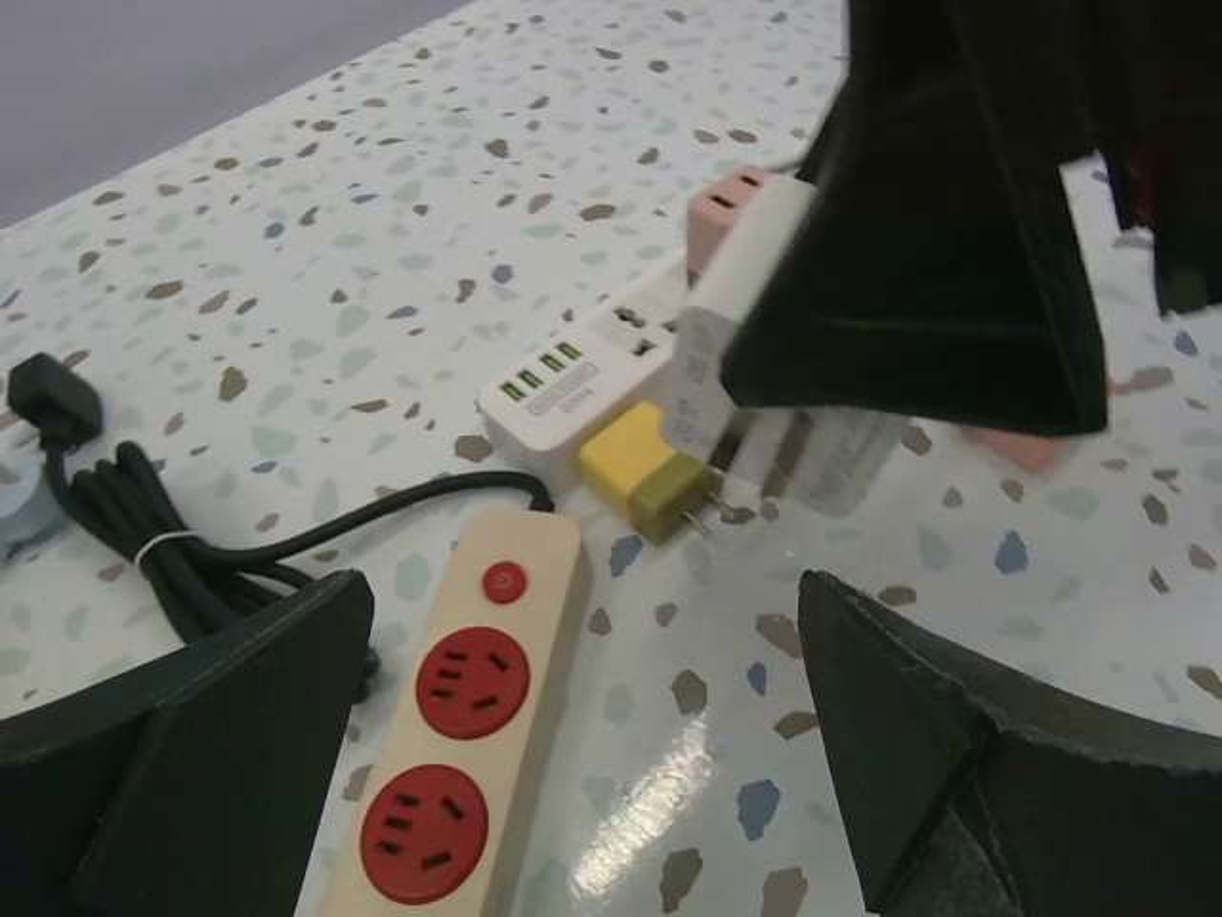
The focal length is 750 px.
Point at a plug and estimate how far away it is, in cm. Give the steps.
Position in the image: (655, 486)
Edges: (607, 429), (688, 520)
Span in the image = sqrt((688 - 607)**2 + (520 - 429)**2) = 122 px
Real span ~ 4.8 cm
Distance from the camera = focal length * real span / span in the image = 750 * 4.8 / 122 = 29.5 cm
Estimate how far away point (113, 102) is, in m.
0.508
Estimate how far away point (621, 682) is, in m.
0.262
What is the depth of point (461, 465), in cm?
32.6
